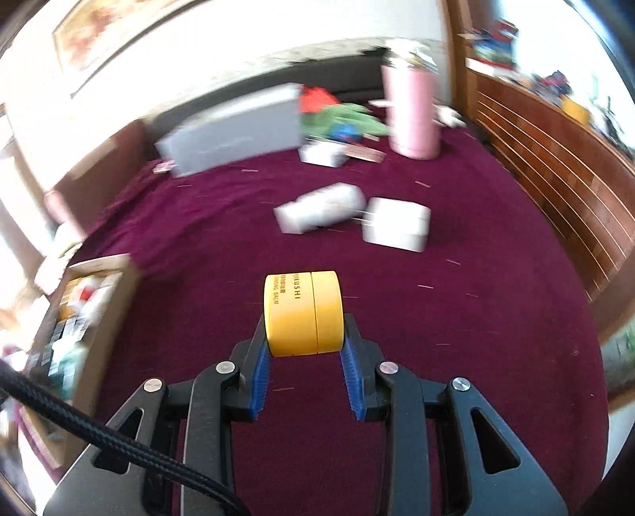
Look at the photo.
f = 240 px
<question>Estimate the camera's range to the yellow balm jar at pixel [304, 314]. (Unit: cm)</question>
<answer>9.7 cm.</answer>
<question>Estimate the camera's range to pixel [322, 162]. (Unit: cm)</question>
<answer>32.9 cm.</answer>
<question>Estimate the camera's range to the white charger at pixel [397, 224]. (Unit: cm)</question>
<answer>20.3 cm.</answer>
<question>Estimate the camera's range to the white pill bottle at pixel [322, 212]. (Unit: cm)</question>
<answer>23.3 cm.</answer>
<question>Estimate the camera's range to pixel [427, 139]. (Unit: cm)</question>
<answer>28.1 cm.</answer>
<question>Estimate the camera's range to pixel [440, 298]. (Unit: cm)</question>
<answer>17.1 cm.</answer>
<question>Answer this for the image: pixel [412, 176] closer to the camera than pixel [239, 55]?</question>
<answer>Yes.</answer>
